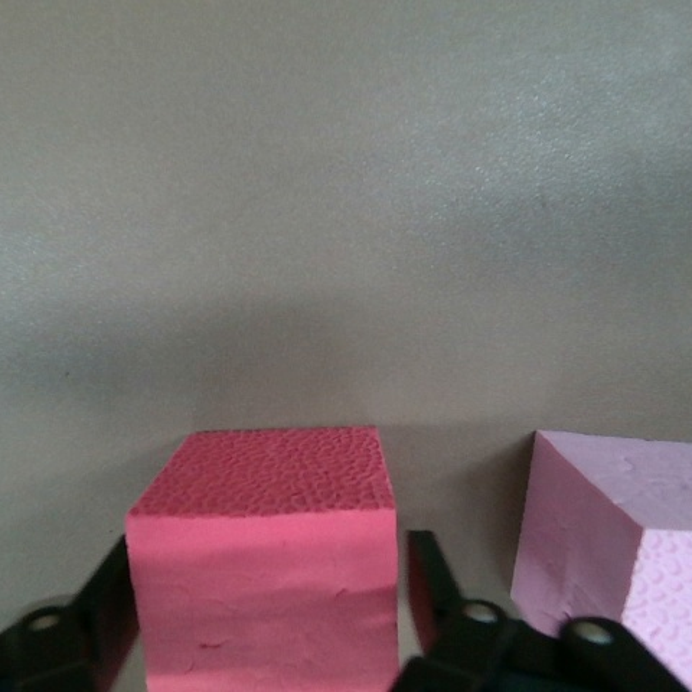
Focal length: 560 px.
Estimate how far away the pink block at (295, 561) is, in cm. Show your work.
Actual size ≈ 5.8 cm
Opposite edges: (132, 566), (396, 558)
Size in the image = √((396 - 132)² + (566 - 558)²) = 264 px
Depth = focal length × actual size / size in the image = 560 × 5.8 / 264 = 12.3 cm
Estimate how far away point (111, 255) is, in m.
0.17
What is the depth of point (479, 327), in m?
0.17
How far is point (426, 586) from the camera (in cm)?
12.7
